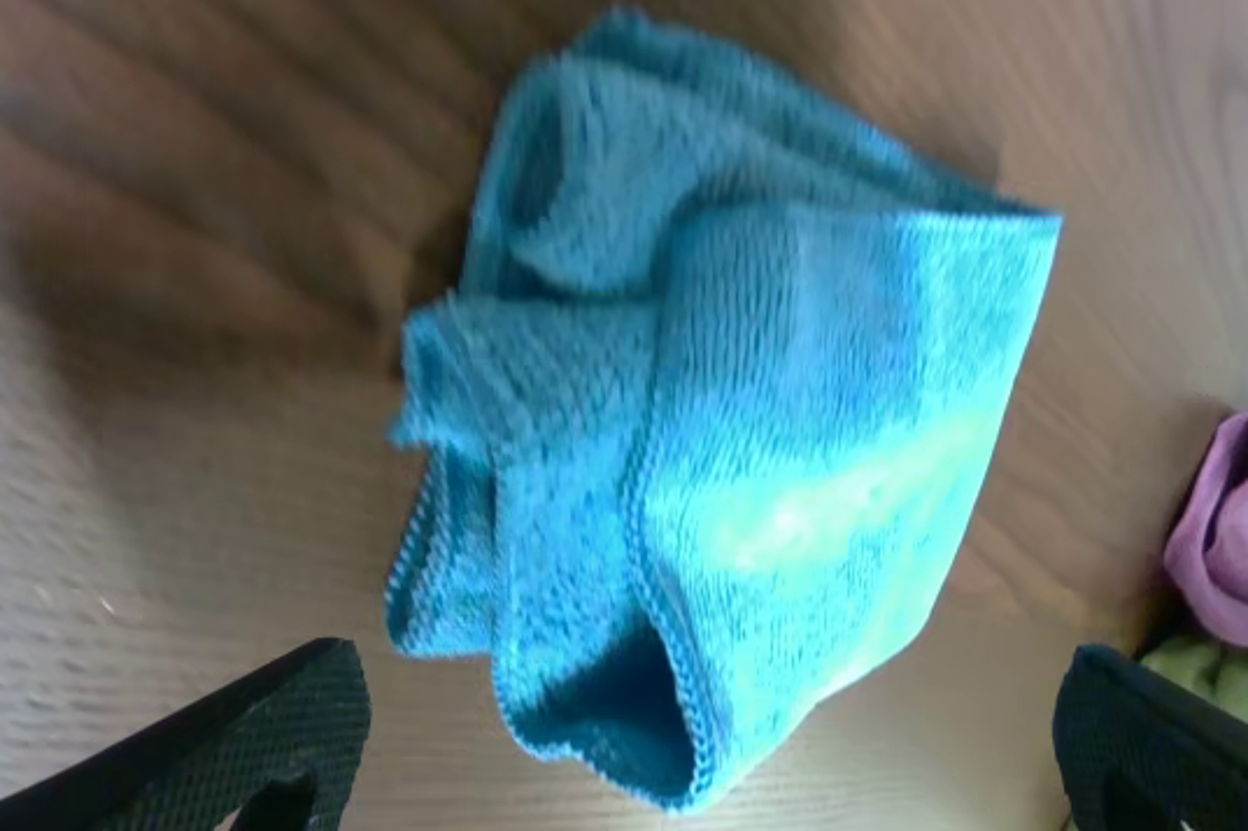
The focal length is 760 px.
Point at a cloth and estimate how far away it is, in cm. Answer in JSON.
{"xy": [711, 366], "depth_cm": 13.0}
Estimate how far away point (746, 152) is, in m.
0.14
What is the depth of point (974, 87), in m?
0.22
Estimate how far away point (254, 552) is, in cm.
13.1
